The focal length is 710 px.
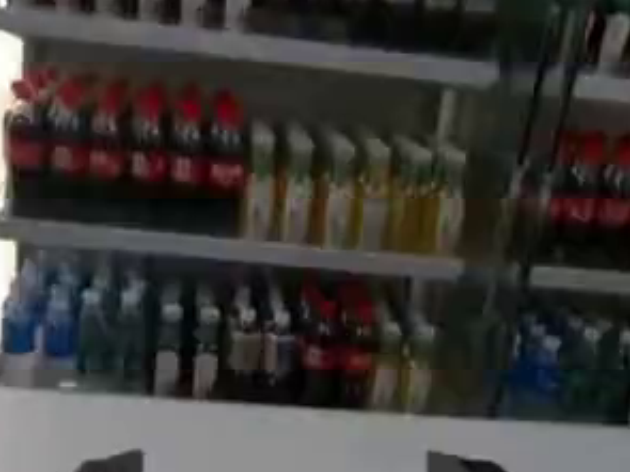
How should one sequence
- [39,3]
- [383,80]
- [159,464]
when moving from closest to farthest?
1. [159,464]
2. [39,3]
3. [383,80]

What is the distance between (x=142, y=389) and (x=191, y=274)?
0.298 metres

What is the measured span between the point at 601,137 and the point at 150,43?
3.221ft

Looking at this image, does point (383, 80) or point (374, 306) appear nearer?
point (374, 306)

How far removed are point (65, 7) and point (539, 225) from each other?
0.892 m

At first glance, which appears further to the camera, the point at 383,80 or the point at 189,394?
the point at 383,80

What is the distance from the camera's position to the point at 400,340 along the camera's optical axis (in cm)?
140.0

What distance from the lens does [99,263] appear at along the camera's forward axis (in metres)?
1.447

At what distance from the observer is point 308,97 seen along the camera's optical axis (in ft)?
5.296

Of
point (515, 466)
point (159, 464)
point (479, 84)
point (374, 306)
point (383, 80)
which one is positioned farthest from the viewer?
point (383, 80)

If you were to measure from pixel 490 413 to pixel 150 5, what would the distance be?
0.969 m

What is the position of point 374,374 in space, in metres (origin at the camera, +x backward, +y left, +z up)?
(-1.407, -0.116, -0.278)

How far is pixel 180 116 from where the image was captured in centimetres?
128.1

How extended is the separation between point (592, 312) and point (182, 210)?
3.051 ft

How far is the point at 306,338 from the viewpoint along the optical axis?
138.4cm

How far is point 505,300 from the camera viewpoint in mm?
1305

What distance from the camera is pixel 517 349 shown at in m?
1.471

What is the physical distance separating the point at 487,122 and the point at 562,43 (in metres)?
0.211

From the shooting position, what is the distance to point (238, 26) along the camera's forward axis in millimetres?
1254

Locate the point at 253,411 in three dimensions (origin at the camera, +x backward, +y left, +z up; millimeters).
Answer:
(-571, 52, -145)

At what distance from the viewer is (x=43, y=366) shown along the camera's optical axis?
1.292 meters

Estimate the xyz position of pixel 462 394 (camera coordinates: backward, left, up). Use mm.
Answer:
(-1369, -280, -306)

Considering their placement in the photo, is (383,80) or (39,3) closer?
(39,3)
